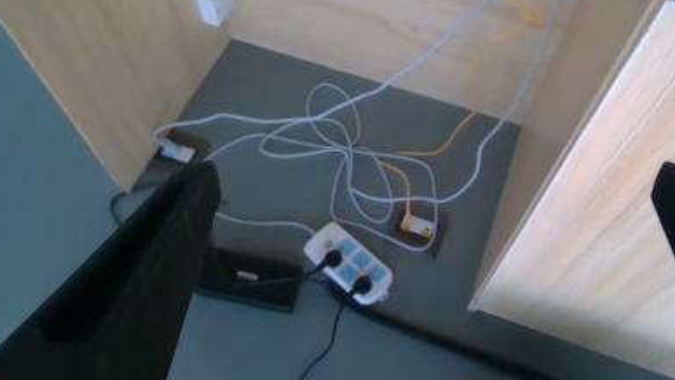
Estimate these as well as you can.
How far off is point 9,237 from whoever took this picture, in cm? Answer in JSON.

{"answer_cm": 114.3}

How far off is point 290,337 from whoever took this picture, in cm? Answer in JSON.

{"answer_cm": 105.8}

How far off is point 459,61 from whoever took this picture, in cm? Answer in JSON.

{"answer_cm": 115.8}

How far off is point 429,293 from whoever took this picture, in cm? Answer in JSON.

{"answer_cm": 109.3}

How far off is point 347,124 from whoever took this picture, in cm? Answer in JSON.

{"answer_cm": 124.4}

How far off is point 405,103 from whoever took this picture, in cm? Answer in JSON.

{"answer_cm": 126.9}

